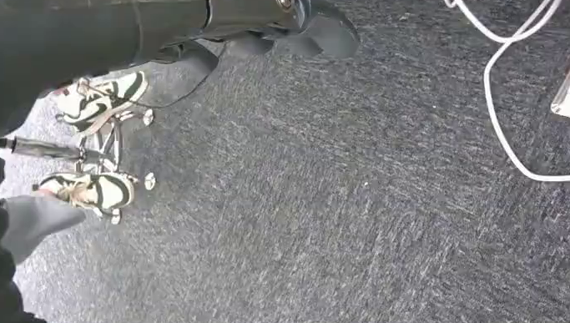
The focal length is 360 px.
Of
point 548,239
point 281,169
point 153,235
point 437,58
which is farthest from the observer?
point 153,235

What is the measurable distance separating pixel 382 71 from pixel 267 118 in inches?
9.61

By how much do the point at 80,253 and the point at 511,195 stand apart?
3.802ft

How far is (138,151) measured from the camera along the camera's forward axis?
39.29 inches

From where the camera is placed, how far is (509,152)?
0.459 metres

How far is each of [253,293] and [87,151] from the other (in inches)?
25.94

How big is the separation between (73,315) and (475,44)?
125.0cm

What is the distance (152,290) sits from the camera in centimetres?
85.2

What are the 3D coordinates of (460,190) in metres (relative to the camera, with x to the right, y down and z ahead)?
(0.236, 0.040, 0.488)

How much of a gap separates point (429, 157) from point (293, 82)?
307mm

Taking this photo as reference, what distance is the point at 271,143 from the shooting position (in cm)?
71.1

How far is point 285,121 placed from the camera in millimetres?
700

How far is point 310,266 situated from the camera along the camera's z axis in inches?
23.96

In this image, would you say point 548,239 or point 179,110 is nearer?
point 548,239

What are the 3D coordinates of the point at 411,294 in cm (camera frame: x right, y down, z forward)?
(17.6, 18.7, 50.0)

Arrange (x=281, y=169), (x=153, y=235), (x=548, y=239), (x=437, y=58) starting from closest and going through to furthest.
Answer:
(x=548, y=239) → (x=437, y=58) → (x=281, y=169) → (x=153, y=235)

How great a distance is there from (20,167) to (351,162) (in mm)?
1302

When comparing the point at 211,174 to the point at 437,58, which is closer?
the point at 437,58

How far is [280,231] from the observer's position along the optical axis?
658 mm

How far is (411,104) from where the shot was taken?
55.5 centimetres

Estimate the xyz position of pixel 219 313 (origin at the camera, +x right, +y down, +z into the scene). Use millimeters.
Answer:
(-136, 312, 715)

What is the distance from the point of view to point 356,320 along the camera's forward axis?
0.541 m

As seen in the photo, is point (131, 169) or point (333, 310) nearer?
point (333, 310)
